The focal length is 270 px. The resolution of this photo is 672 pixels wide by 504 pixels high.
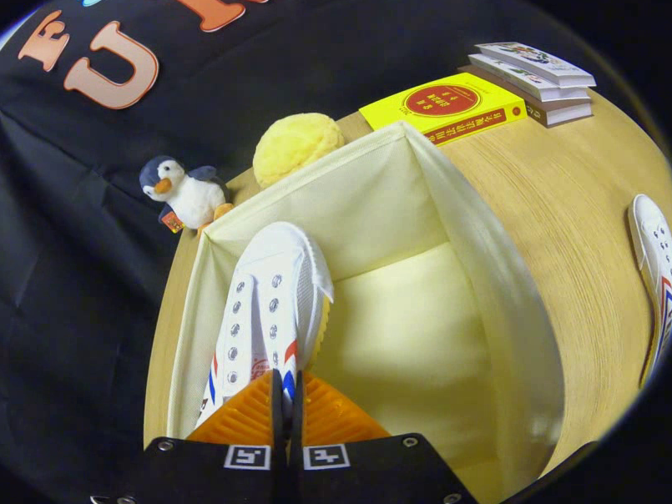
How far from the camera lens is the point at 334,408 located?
9.8 centimetres

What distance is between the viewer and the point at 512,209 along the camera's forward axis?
26.3cm

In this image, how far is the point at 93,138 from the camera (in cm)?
56.7

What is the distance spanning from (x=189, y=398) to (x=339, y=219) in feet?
0.642

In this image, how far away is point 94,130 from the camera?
0.545 meters

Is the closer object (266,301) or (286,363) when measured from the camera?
(286,363)

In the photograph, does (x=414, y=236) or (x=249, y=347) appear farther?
(x=414, y=236)

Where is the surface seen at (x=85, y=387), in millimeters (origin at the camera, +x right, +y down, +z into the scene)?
(-703, 461, 440)

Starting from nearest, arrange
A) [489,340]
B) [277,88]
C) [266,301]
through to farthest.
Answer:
[266,301] < [489,340] < [277,88]

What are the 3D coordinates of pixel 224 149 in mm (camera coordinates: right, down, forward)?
(-322, -359, 720)

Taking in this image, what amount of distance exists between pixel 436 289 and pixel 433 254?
0.145ft

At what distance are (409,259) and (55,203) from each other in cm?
107.5

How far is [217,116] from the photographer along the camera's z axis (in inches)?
24.16

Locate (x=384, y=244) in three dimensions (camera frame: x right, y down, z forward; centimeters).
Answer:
(4.8, -0.8, 26.5)

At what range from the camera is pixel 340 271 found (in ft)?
0.985

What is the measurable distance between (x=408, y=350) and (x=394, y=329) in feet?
0.096

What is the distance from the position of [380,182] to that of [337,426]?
0.178m

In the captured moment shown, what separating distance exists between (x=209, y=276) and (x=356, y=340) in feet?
0.538

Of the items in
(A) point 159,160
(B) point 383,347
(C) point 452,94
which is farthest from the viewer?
(A) point 159,160

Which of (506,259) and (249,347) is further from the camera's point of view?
(249,347)

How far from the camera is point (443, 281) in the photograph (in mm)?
260

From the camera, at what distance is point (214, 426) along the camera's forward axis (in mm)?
75

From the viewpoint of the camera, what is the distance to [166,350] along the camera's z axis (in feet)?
1.383
